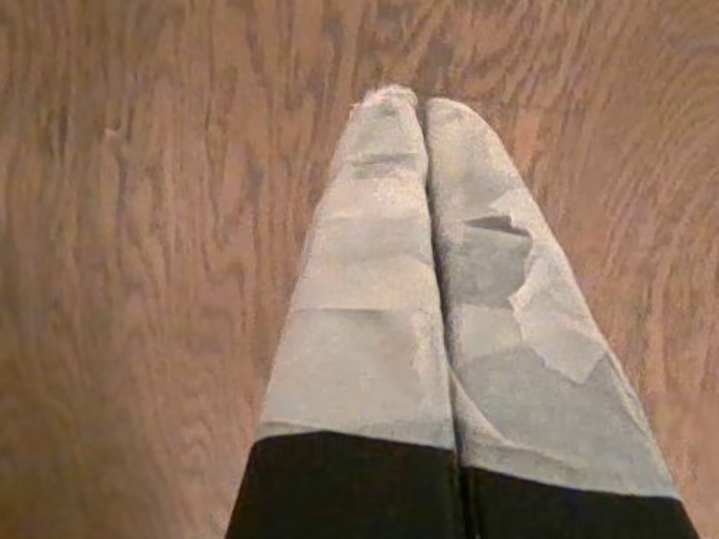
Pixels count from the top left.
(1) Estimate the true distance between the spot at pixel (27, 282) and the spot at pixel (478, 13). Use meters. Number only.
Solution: 0.328
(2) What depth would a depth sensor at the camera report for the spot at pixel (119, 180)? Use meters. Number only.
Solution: 0.578
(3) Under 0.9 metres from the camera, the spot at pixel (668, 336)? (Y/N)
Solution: Y.
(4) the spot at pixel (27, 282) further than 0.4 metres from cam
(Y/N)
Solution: Y.
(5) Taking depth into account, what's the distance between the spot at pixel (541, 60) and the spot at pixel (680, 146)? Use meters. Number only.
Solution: 0.104
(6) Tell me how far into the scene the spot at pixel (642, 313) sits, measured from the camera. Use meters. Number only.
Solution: 0.612
